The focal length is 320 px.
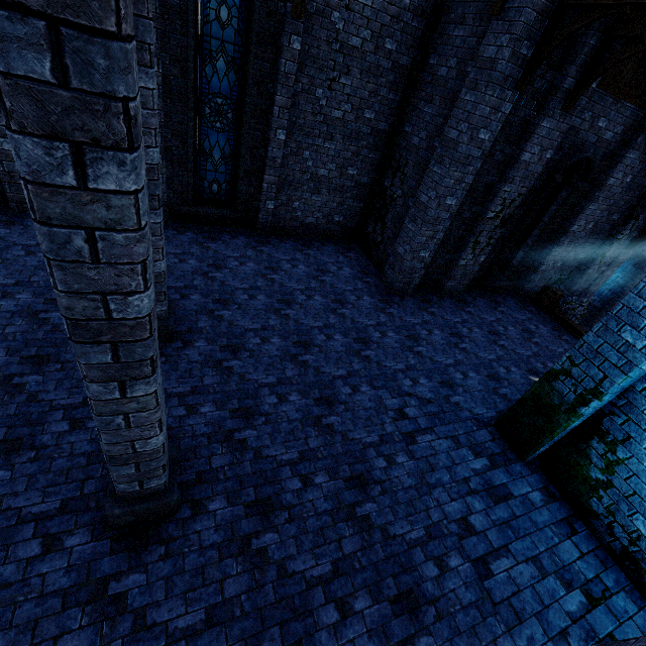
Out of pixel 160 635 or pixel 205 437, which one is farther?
pixel 205 437

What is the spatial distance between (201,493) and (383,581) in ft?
8.49

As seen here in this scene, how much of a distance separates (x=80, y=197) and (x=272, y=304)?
624 centimetres

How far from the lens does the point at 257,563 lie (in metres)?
3.88

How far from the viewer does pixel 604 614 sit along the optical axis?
446 centimetres

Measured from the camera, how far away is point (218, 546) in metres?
3.91

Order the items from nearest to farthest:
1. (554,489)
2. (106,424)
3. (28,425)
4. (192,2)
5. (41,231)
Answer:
(41,231) → (106,424) → (28,425) → (554,489) → (192,2)

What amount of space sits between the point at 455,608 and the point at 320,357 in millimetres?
4333

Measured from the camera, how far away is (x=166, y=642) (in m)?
3.21

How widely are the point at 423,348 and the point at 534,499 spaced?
362 cm

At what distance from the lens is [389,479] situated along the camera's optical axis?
514 centimetres

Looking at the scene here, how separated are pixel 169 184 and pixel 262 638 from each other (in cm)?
968

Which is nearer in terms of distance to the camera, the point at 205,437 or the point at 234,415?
the point at 205,437

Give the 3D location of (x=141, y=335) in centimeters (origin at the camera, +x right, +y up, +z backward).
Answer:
(-124, -9, -221)

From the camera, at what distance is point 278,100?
26.8 feet

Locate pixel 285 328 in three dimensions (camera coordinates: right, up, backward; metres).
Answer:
(-0.85, -0.12, -7.26)

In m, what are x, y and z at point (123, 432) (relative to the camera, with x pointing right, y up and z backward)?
(-1.72, -0.95, -2.79)

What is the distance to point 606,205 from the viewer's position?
33.4 feet

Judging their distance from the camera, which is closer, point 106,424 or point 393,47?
point 106,424

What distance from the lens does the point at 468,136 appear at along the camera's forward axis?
704 centimetres

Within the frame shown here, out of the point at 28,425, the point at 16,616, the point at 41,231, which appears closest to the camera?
the point at 41,231

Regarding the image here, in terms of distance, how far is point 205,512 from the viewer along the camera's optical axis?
4.15 metres

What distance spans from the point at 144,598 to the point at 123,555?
1.67ft
